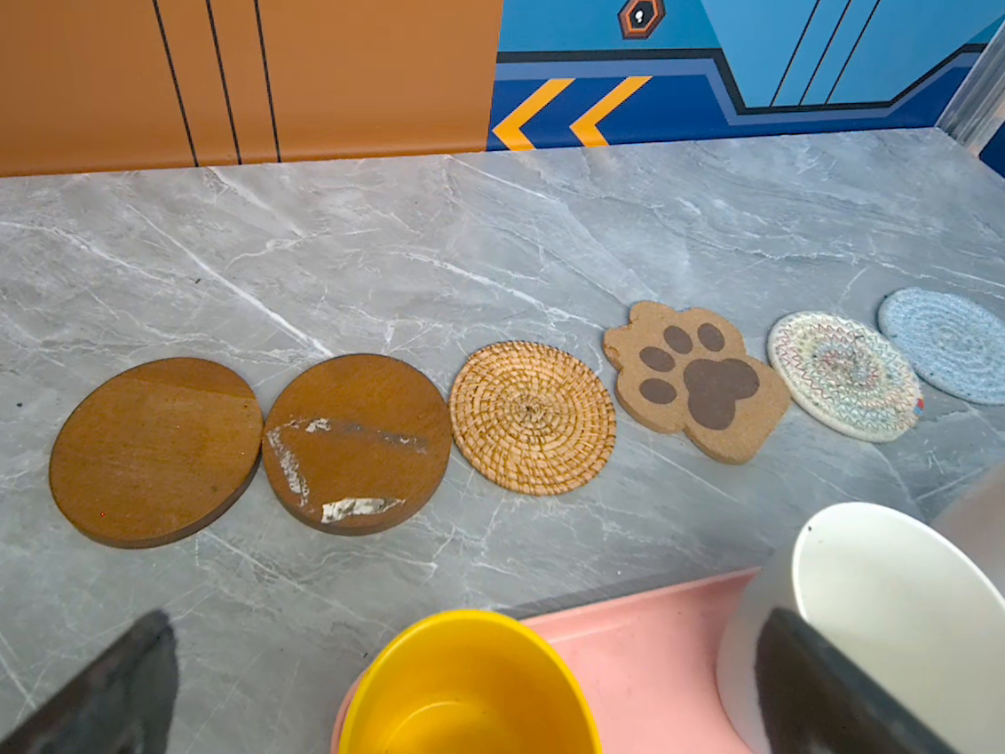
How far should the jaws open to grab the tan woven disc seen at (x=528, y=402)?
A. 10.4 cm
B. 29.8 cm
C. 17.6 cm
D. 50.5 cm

A.

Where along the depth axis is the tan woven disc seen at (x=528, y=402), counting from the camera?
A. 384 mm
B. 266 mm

A.

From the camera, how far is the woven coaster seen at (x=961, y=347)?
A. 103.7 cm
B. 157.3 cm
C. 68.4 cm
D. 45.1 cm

D.

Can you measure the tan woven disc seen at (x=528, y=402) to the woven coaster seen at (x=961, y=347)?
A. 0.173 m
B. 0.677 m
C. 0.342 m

C.

